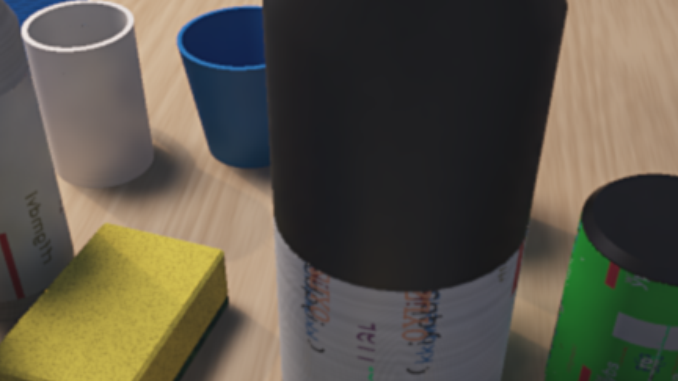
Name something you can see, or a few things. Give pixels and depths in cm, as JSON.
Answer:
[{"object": "sponge", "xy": [110, 337], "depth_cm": 42.5}, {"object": "cup", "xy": [226, 88], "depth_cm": 55.7}]

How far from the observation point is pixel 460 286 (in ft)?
0.93

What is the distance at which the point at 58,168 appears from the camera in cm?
59.0

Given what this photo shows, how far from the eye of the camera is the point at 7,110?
42.5 cm

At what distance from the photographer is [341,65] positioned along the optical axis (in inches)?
9.47

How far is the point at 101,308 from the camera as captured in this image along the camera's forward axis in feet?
1.45

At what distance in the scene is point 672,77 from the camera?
27.58 inches
